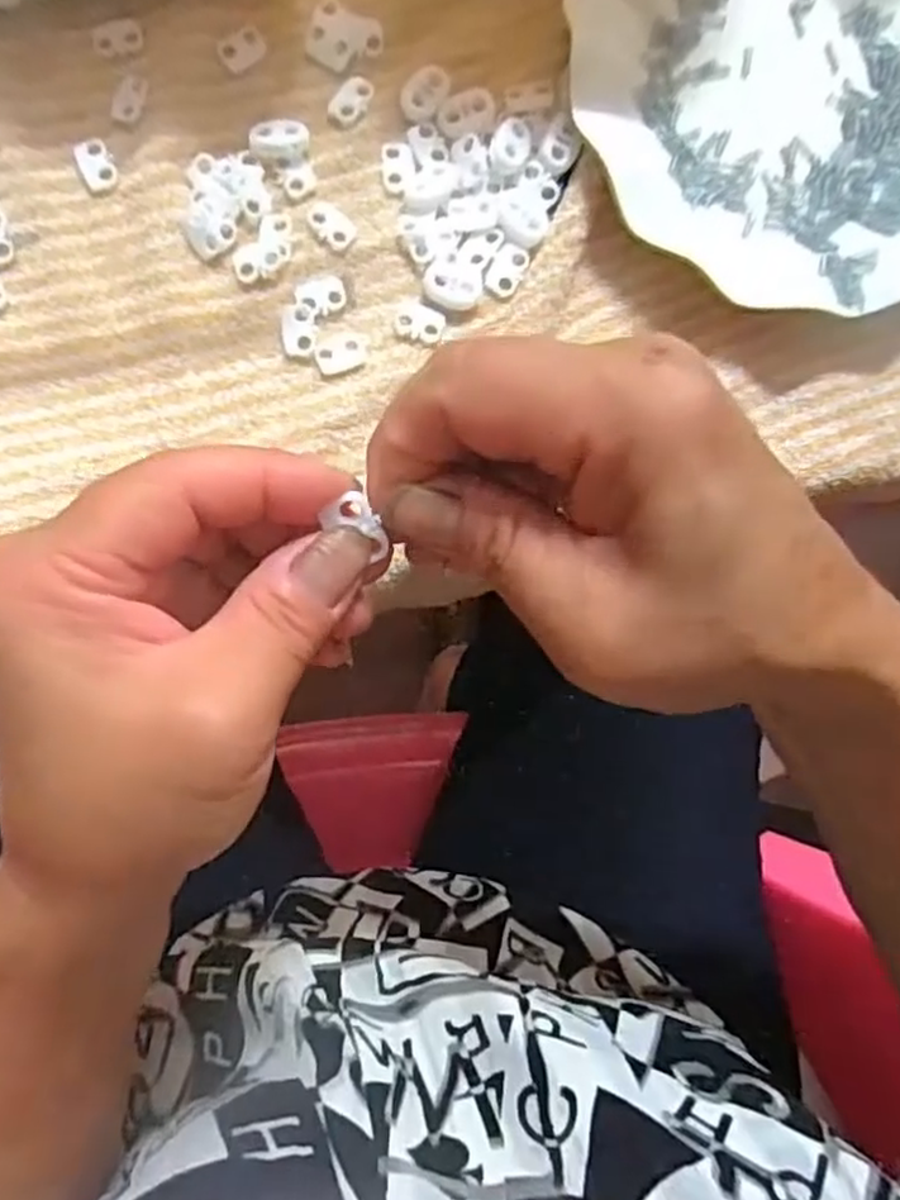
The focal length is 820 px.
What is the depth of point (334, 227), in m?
0.310
